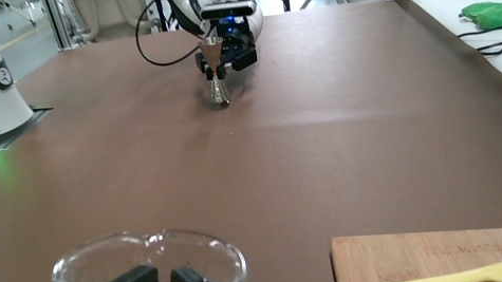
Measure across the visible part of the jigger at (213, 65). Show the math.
Real size: about 13.3 cm
Endpoints: (210, 36), (218, 104)
Apparent size = sqrt((218 - 210)^2 + (104 - 36)^2) = 68 px
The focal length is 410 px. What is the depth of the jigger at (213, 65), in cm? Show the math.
Depth = focal length * real size / apparent size = 410 * 13.3 / 68 = 80.2 cm
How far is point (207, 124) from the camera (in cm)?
75.3
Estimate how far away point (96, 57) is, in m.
1.333
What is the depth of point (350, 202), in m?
0.495
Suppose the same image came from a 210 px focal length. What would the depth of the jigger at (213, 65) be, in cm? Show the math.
Depth = focal length * real size / apparent size = 210 * 13.3 / 68 = 41.1 cm
